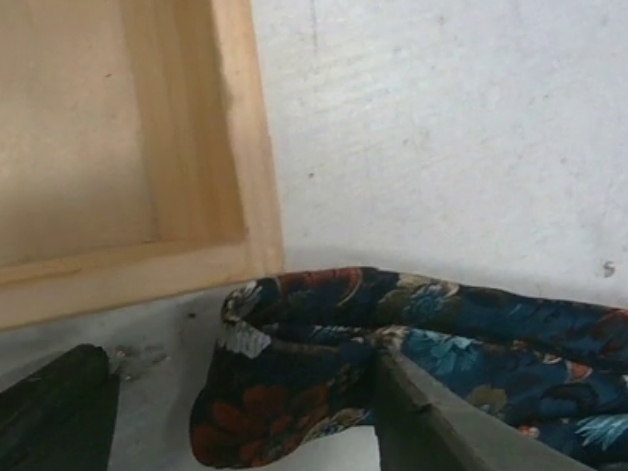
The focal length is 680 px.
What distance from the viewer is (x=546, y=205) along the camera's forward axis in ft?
0.697

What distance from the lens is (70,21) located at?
0.145 m

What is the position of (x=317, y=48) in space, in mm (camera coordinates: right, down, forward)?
(0, -47, 176)

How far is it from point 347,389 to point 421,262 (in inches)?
2.32

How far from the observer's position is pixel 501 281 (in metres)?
0.204

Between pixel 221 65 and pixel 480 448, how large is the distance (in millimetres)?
67

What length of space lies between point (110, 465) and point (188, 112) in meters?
0.082

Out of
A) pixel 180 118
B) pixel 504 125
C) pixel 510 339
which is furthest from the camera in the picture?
pixel 504 125

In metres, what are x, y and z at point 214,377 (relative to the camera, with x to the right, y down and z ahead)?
(-0.020, 0.028, 0.133)

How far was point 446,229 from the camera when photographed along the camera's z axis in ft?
0.638

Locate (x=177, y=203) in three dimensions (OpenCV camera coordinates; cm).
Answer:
(-2.9, -0.7, 14.2)

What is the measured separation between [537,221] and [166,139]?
0.397 feet

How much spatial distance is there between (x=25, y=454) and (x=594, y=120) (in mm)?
194

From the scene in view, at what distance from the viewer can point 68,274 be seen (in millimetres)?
95

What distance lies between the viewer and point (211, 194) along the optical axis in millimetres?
116

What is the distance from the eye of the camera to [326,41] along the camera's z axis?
0.582 ft

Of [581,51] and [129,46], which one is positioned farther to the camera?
[581,51]

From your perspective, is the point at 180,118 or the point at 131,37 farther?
the point at 131,37

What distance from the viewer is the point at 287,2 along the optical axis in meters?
0.172

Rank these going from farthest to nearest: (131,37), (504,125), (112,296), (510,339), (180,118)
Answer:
(504,125) > (510,339) > (131,37) > (180,118) > (112,296)

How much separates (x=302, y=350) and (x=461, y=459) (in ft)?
0.167

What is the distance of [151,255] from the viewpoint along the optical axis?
104 millimetres

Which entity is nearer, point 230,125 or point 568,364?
point 230,125
